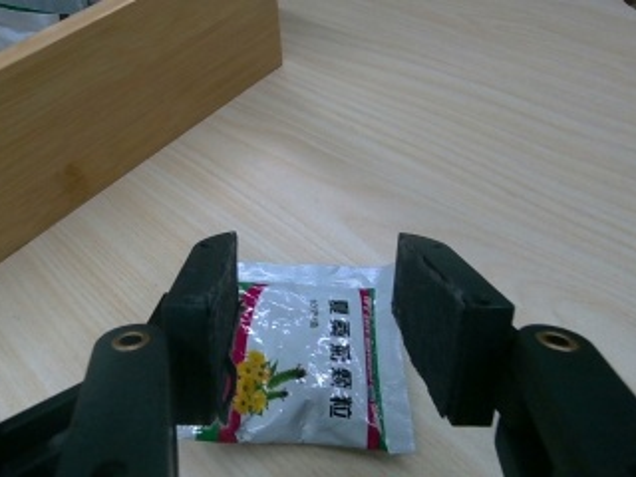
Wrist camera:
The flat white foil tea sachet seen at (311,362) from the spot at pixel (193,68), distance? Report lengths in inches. 6.3
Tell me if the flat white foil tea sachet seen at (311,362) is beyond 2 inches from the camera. yes
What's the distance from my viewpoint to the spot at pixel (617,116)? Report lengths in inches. 9.3
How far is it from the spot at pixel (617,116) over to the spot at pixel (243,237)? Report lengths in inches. 8.0
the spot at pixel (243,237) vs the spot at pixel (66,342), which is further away spot at pixel (243,237)
